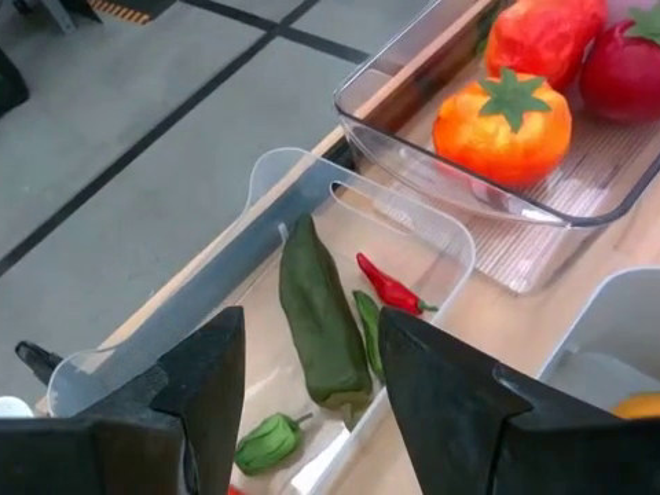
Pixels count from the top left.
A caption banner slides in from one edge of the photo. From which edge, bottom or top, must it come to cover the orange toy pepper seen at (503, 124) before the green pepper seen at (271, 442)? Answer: top
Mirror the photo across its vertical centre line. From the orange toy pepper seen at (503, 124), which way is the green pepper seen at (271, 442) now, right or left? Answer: right
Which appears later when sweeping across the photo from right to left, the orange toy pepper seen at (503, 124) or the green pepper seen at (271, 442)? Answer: the green pepper
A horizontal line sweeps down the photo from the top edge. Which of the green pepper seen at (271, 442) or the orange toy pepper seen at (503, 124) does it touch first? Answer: the orange toy pepper
